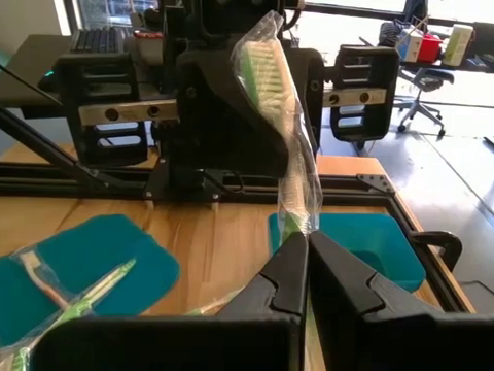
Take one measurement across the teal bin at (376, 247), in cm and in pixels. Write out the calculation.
Physical size ≈ 13.6 cm
Edge pixels: (341, 213), (424, 273)
Apparent size = √((424 − 341)² + (273 − 213)²) = 102 px
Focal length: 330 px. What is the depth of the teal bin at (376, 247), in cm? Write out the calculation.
Distance from the camera = focal length × physical size / apparent size = 330 × 13.6 / 102 = 44.0 cm
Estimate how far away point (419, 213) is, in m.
2.10
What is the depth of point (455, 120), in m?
3.52
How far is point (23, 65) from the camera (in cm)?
84.7
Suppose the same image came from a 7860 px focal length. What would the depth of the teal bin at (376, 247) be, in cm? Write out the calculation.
Distance from the camera = focal length × physical size / apparent size = 7860 × 13.6 / 102 = 1048.0 cm
